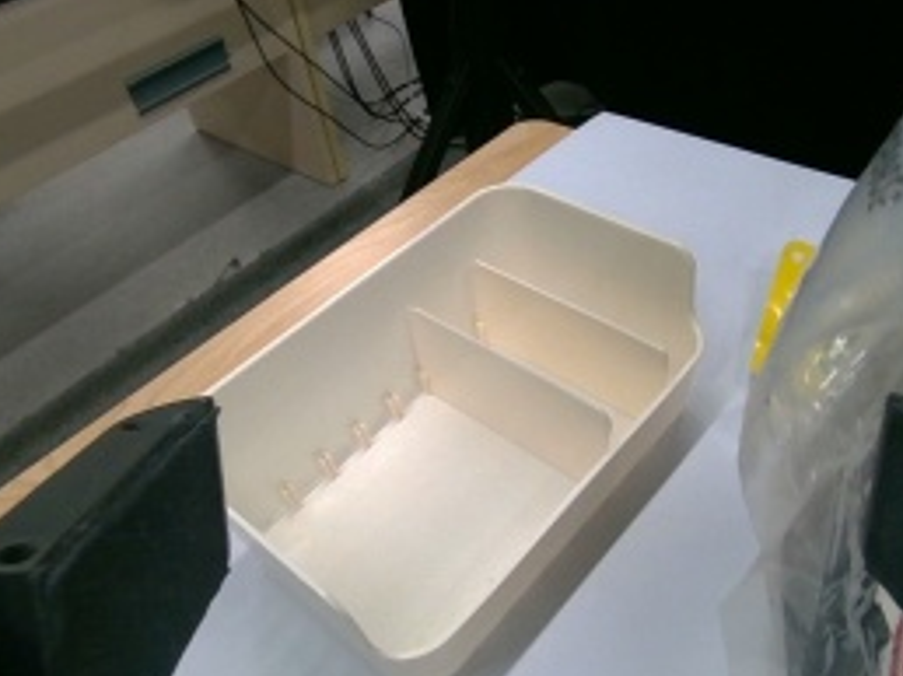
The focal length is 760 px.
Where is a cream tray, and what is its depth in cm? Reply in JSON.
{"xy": [442, 418], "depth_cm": 41.8}
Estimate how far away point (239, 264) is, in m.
1.60
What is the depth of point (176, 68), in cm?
137.0
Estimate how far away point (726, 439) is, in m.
0.39
